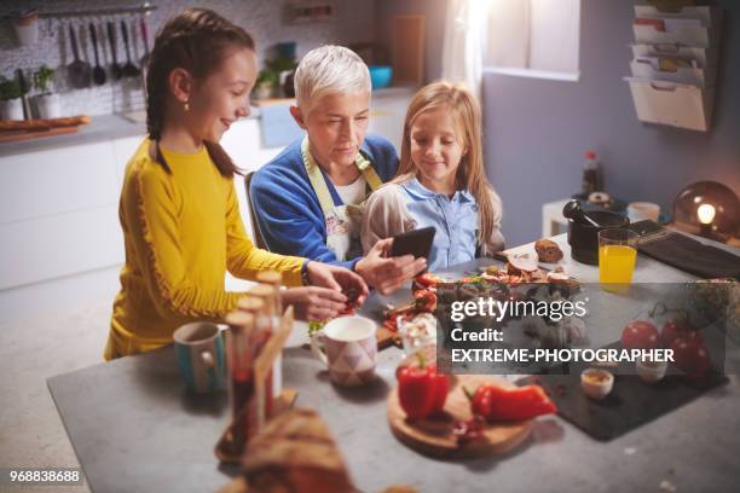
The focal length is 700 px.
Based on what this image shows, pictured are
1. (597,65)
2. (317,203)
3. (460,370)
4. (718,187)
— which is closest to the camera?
(460,370)

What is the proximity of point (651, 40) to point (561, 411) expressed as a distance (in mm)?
2141

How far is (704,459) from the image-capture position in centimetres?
103

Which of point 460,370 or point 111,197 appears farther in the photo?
point 111,197

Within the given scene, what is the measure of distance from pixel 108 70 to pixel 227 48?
295 centimetres

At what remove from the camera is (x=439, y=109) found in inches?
70.2

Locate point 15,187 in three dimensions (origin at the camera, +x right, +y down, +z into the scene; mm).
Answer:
(-1673, -277, 3279)

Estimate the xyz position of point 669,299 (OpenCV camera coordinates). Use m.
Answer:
(0.67, 0.12, 1.57)

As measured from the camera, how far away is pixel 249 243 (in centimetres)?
159

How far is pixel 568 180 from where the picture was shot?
3.49 metres

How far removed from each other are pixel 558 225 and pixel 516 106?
837 millimetres

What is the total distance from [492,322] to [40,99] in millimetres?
3128

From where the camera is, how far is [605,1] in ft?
10.1

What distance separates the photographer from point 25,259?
342 cm

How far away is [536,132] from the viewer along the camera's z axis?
364cm

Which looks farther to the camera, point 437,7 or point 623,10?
point 437,7

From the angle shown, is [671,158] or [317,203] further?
[671,158]

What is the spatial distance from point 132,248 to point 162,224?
0.44 ft

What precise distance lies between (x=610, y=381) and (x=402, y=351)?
1.30 ft

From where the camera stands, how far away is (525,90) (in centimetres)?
364

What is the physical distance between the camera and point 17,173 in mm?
3275

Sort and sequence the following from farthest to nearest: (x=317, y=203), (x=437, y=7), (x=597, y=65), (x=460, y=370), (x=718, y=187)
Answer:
1. (x=437, y=7)
2. (x=597, y=65)
3. (x=718, y=187)
4. (x=317, y=203)
5. (x=460, y=370)

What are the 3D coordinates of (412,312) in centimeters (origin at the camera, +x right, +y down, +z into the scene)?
(9, 14, 150)
